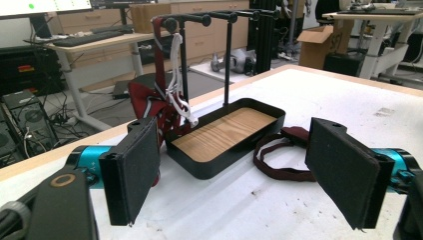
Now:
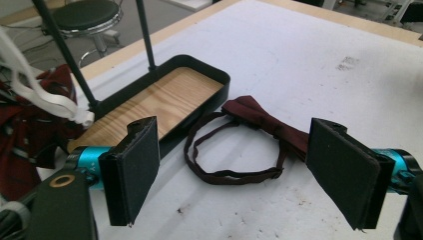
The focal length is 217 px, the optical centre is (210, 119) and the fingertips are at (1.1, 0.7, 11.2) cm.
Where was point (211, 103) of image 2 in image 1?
[270, 130]
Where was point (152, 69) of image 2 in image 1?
[225, 105]
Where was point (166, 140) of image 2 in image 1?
[237, 148]
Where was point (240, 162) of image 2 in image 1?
[298, 167]
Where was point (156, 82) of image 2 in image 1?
[227, 115]
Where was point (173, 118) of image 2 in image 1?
[241, 136]
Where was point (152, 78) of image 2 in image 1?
[224, 112]
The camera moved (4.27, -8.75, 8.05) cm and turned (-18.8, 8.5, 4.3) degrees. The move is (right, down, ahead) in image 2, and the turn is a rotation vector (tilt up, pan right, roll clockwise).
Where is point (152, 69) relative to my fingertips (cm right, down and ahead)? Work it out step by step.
Same point in image 1: (225, 105)
Lens distortion: small
Corrected for the turn = (225, 105) rotated by (18.8, -8.5, -4.3) degrees = (188, 29)
Parallax in y = 29 − 69 = -40 px
Pixels from centre = 29 − 119 = -90 px
Depth = (focal length × move down − pixels from centre × move ahead) ÷ parallax = (217 × (-8.75) − (-90) × 8.05) ÷ (-40) = (-1898.75 − (-724.5)) ÷ (-40) = -1174.25 ÷ (-40) = 29.4 cm
Right of the camera = (x − centre x) × depth ÷ focal length = (152 − 210) × 29.4 ÷ 217 = -7.9 cm
Down from the camera = (y − centre y) × depth ÷ focal length = (69 − 119) × 29.4 ÷ 217 = -6.8 cm
From the fingertips = (right, down, depth) − fingertips = (-7.9, -6.8, 29.4) − (1.1, 0.7, 11.2) = (-9.0, -7.5, 18.2) cm
If I closed now, would that point be between the fingertips? no
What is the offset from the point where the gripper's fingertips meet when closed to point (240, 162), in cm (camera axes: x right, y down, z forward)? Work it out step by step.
Same point in image 1: (298, 167)
Lens distortion: small
Corrected for the turn = (298, 167) rotated by (18.8, -8.5, -4.3) degrees = (262, 89)
Parallax in y = 89 − 162 = -73 px
Pixels from centre = 89 − 119 = -30 px
Depth = (focal length × move down − pixels from centre × move ahead) ÷ parallax = (217 × (-8.75) − (-30) × 8.05) ÷ (-73) = (-1898.75 − (-241.5)) ÷ (-73) = -1657.25 ÷ (-73) = 22.7 cm
Right of the camera = (x − centre x) × depth ÷ focal length = (240 − 210) × 22.7 ÷ 217 = 3.1 cm
Down from the camera = (y − centre y) × depth ÷ focal length = (162 − 119) × 22.7 ÷ 217 = 4.5 cm
From the fingertips = (right, down, depth) − fingertips = (3.1, 4.5, 22.7) − (1.1, 0.7, 11.2) = (2.0, 3.8, 11.5) cm
If I closed now, would that point be between the fingertips? no
